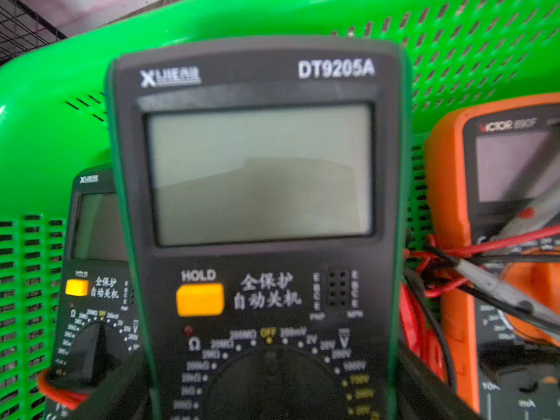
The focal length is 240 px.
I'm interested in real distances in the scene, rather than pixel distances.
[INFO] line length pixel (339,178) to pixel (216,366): 6 cm
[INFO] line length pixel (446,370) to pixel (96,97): 21 cm
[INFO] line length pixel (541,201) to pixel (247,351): 14 cm
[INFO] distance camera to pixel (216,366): 7 cm
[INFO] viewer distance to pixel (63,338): 12 cm
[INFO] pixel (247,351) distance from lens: 6 cm
